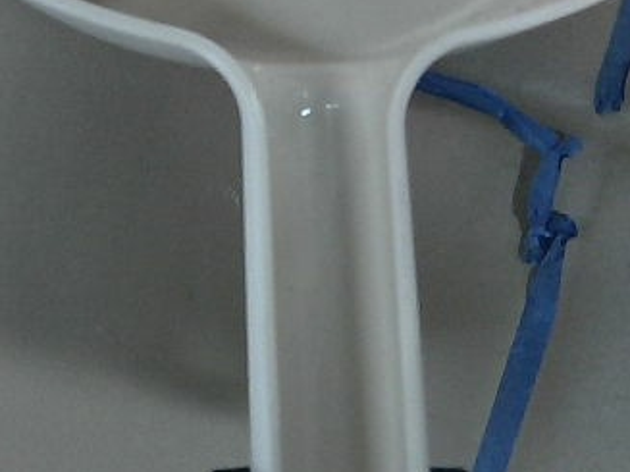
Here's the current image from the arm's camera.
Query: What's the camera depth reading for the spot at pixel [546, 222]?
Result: 27.3 centimeters
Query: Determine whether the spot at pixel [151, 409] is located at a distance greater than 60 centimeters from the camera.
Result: No
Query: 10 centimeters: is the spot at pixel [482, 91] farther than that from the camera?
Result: Yes
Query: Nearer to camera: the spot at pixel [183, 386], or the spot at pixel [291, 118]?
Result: The spot at pixel [291, 118]
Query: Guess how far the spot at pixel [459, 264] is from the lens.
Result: 27.3 centimeters
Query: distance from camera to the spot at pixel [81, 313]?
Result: 26.9 centimeters
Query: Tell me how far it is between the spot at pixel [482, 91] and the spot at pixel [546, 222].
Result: 4.4 centimeters
